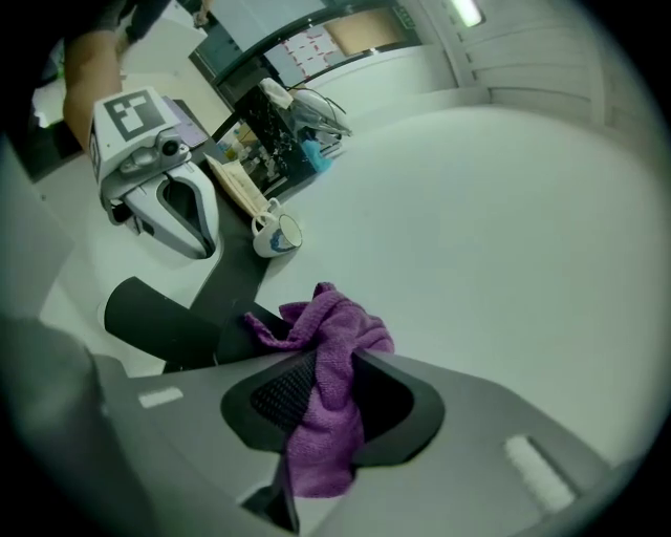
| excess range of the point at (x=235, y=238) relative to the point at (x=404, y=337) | 158 mm. |
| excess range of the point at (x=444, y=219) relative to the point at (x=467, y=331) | 93 mm. |
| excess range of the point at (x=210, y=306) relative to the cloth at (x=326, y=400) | 126 mm. |
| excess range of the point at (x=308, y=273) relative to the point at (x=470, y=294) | 145 mm. |
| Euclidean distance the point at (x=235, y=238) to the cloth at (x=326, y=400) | 332 mm. |
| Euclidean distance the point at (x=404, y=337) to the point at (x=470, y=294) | 81 mm. |
